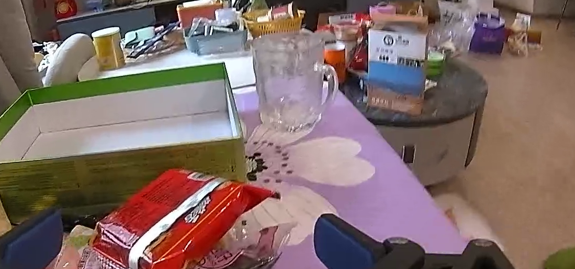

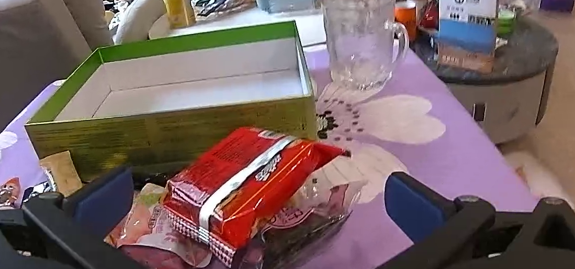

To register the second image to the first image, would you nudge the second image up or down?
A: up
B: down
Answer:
B
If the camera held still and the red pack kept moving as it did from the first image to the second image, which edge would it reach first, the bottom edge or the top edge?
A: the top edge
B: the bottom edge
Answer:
A
